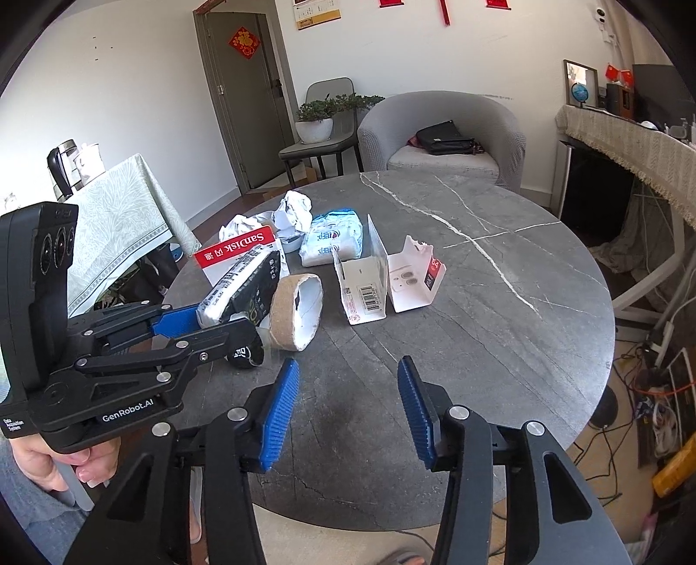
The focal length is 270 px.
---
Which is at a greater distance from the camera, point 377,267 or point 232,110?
point 232,110
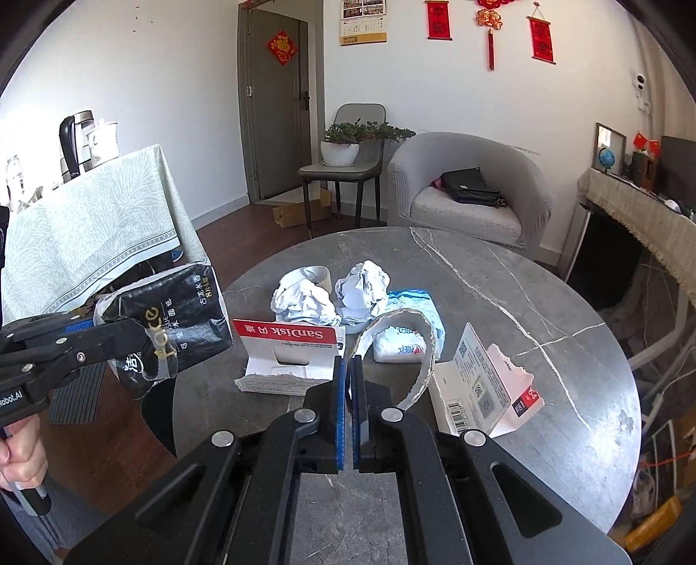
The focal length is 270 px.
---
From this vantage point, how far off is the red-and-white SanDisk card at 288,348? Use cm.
18.8
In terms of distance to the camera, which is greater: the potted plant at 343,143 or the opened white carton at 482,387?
potted plant
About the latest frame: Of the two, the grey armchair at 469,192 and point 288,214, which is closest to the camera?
grey armchair at 469,192
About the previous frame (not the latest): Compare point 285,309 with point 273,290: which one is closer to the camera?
point 285,309
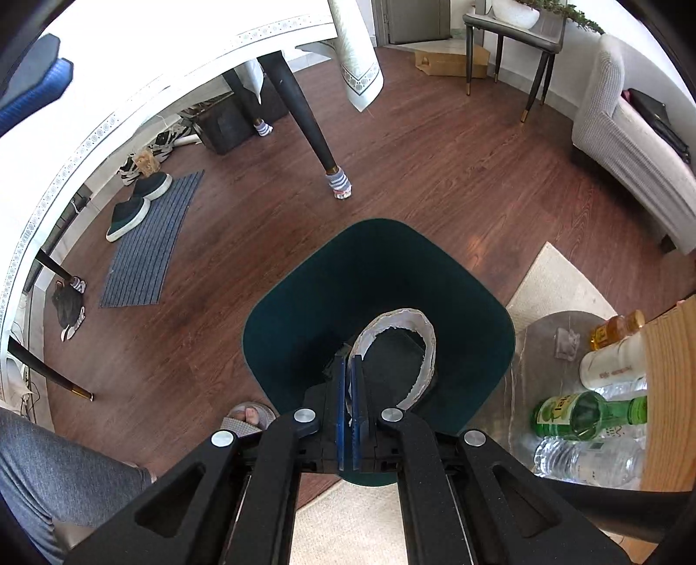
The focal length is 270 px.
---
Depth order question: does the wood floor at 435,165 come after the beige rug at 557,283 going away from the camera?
Yes
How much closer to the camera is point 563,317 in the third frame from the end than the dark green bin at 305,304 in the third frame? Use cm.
17.6
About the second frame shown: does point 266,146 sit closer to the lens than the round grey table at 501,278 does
No
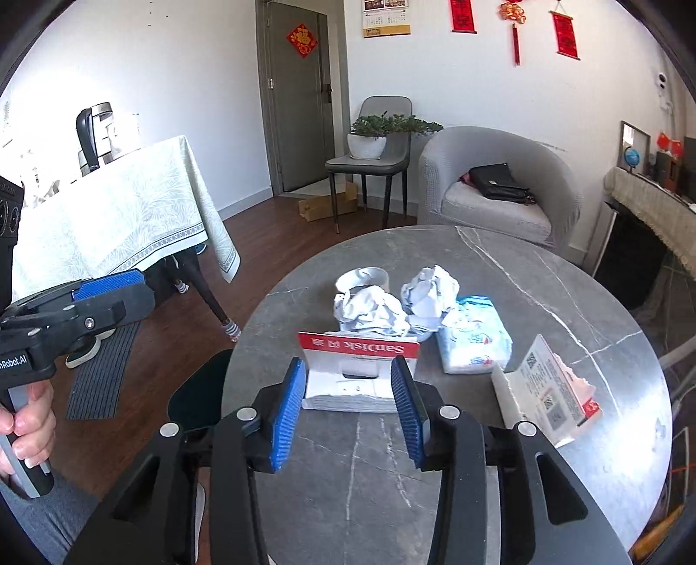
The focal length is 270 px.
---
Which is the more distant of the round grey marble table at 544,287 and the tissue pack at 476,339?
round grey marble table
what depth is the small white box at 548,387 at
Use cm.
13.4
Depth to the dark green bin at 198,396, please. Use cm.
48.5
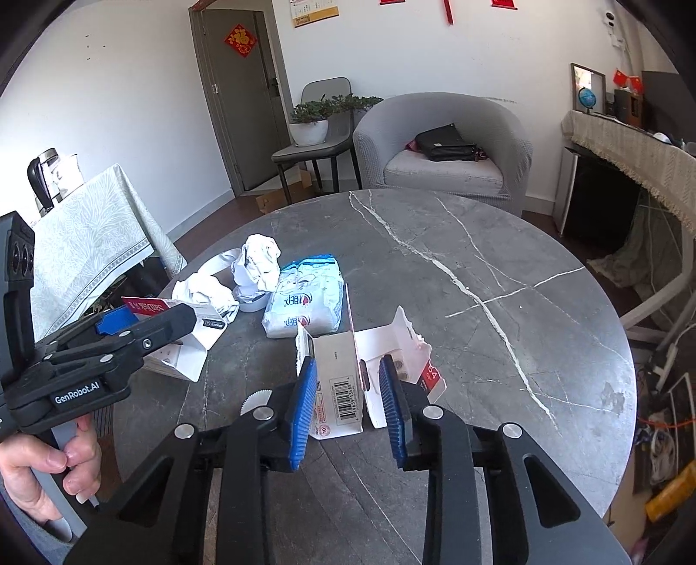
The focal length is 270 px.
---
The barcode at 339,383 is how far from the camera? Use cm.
15.9
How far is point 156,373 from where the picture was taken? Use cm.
18.1
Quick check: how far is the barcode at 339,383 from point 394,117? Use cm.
128.1
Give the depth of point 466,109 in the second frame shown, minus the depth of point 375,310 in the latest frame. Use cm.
94.5
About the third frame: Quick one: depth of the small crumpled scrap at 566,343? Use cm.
32.8
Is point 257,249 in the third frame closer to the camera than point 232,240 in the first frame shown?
No
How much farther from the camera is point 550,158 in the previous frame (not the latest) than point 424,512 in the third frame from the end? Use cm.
81.6
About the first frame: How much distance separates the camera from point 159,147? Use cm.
145.5
